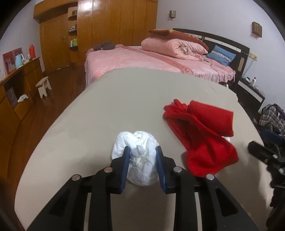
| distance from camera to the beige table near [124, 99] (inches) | 9.7 |
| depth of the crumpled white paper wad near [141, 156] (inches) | 4.3 |
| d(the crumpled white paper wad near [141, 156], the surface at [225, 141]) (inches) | 4.2 |
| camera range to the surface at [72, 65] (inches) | 92.6 |
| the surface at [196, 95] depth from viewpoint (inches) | 11.5 |
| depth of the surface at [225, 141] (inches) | 4.2 |
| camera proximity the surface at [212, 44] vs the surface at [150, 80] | surface at [150, 80] |
